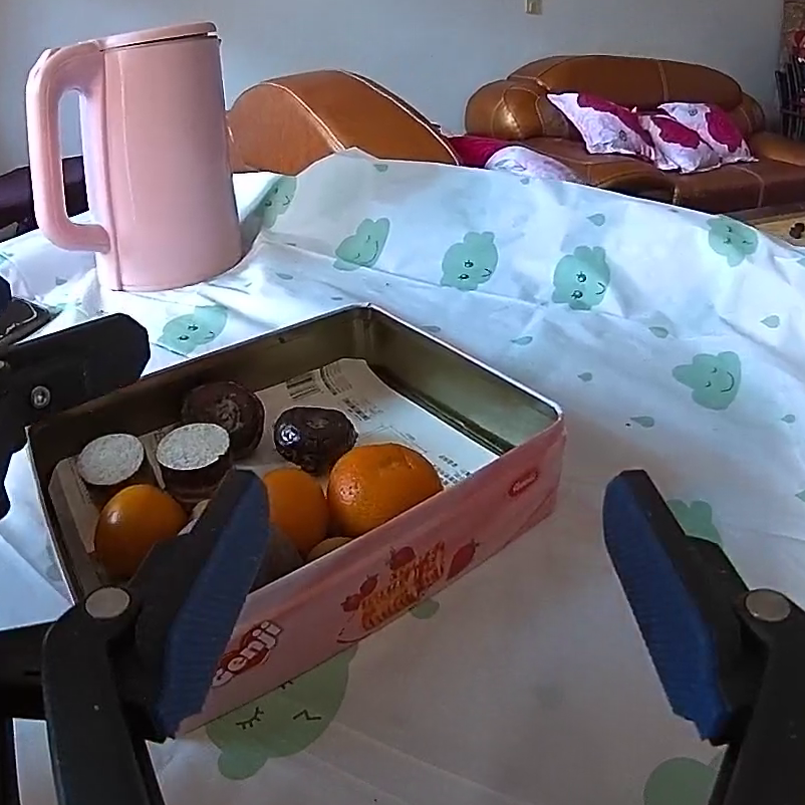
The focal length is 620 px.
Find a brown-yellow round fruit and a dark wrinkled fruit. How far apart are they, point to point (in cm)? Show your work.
Brown-yellow round fruit: at (138, 517), depth ≈ 21.1 cm
Dark wrinkled fruit: at (311, 436), depth ≈ 27.2 cm
Offset across the image ≈ 6.4 cm
Depth offset = 27.2 - 21.1 = 6.1 cm
Straight-line distance = √(offset across the image² + depth offset²) = √(6.4² + 6.1²) = 8.8 cm
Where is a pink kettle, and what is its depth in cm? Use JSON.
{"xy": [155, 142], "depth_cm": 44.0}
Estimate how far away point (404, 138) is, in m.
1.394
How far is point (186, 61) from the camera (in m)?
0.430
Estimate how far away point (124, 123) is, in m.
0.424
